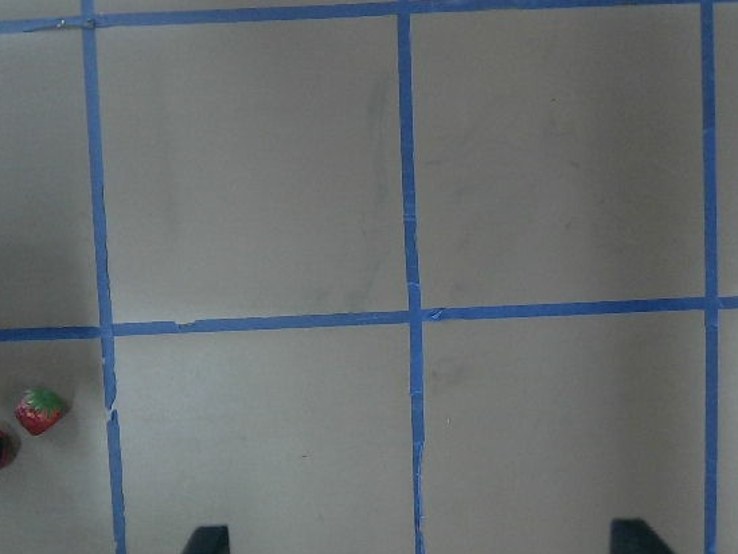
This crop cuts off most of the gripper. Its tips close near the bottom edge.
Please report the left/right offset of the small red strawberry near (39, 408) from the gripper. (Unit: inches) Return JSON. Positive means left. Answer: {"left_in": 10.3}
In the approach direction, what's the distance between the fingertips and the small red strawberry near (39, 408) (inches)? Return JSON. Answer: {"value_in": 11.9}
